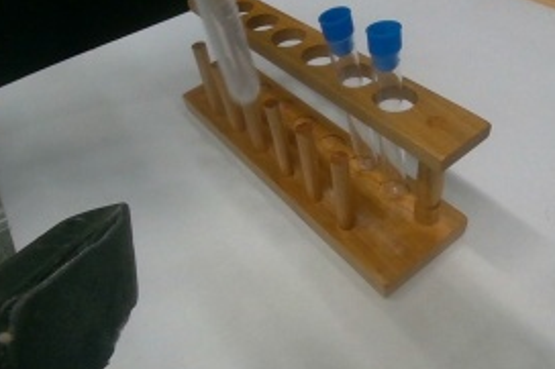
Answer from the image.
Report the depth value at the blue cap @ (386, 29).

Maybe 0.202 m.

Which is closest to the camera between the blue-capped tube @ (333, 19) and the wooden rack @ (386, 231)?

The blue-capped tube sits closer.

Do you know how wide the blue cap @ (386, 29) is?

Somewhere near 0.015 m.

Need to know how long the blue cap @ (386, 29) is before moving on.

About 0.022 m.

